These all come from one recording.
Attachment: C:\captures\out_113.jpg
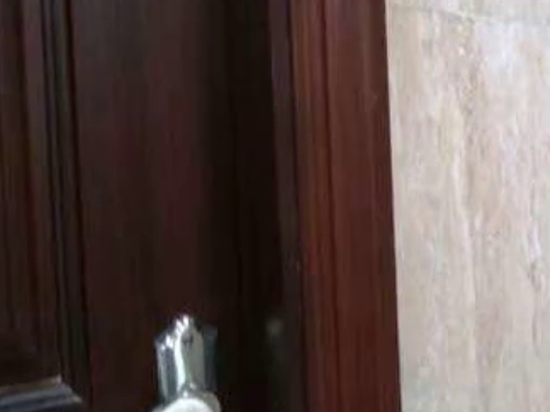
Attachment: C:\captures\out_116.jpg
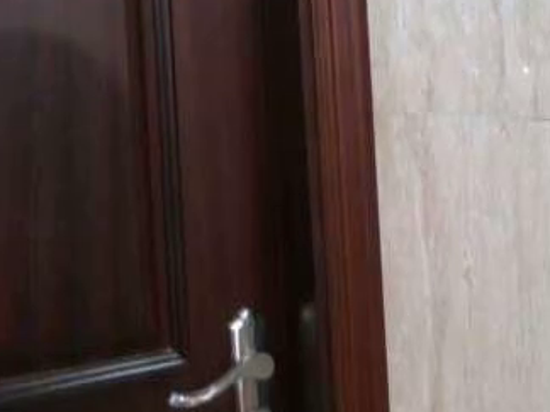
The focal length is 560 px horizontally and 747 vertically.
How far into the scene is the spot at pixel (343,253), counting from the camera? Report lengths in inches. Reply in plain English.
That's 23.7 in.
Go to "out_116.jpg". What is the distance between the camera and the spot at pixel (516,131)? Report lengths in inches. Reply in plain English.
I'd say 28.8 in.
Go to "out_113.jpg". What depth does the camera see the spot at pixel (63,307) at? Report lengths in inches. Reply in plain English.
The spot at pixel (63,307) sits about 16.8 in away.
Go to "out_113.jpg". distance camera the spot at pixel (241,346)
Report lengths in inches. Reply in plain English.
I'd estimate 17.5 in.
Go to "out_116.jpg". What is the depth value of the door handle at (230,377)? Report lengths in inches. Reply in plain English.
24.5 in, roughly.
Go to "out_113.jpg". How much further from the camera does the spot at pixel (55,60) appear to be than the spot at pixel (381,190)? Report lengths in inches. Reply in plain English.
Looks like 2.4 in.
